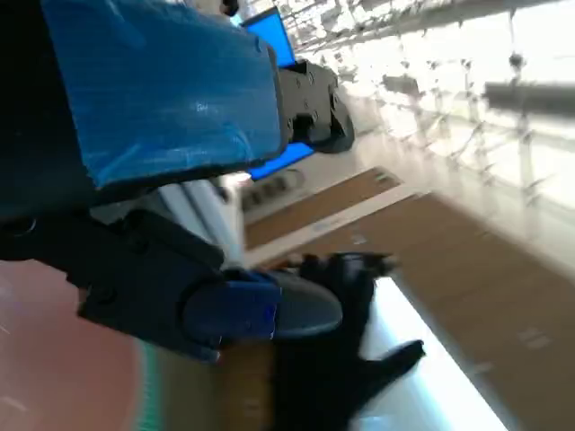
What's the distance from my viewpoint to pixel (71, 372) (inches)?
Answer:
12
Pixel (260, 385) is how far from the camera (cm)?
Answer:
242
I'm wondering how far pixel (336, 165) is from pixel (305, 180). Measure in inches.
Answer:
19
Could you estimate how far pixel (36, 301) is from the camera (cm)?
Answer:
30
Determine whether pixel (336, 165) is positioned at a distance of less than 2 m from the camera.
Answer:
No
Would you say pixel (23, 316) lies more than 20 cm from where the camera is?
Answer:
Yes
